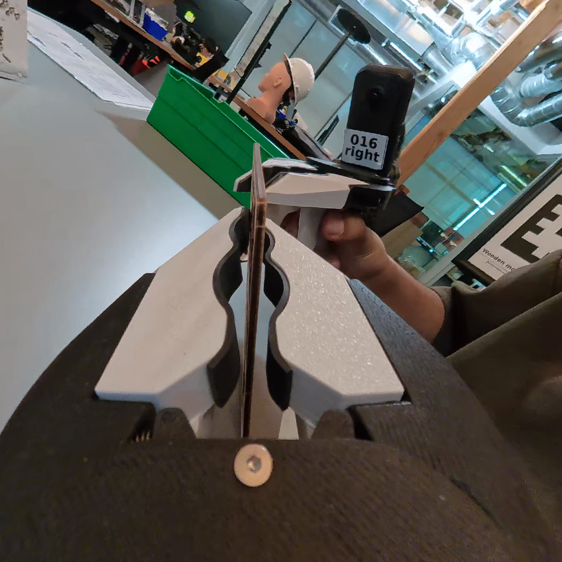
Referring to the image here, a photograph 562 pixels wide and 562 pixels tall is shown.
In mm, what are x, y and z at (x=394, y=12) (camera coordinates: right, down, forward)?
(1514, -3690, 4107)

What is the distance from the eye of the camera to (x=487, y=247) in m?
0.77

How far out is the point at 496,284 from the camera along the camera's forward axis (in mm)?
361

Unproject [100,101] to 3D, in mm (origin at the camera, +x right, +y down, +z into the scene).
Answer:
(-285, -283, 448)

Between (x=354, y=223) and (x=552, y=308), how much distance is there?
0.696ft

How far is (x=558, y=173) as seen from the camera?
2.374ft

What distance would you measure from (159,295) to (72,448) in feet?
0.13

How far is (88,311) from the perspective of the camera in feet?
0.62

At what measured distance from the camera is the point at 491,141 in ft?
15.92

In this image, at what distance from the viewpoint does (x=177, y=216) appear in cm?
35.8

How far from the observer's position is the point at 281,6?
1140 millimetres

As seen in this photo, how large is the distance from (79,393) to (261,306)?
0.28 meters

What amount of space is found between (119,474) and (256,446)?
0.02 meters

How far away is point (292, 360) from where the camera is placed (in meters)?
0.07

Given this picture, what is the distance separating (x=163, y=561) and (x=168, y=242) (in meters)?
0.29

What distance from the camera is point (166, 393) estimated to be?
2.58 inches

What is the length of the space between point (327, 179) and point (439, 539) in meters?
0.17

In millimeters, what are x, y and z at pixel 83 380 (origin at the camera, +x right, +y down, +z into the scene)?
(-42, 20, 66)
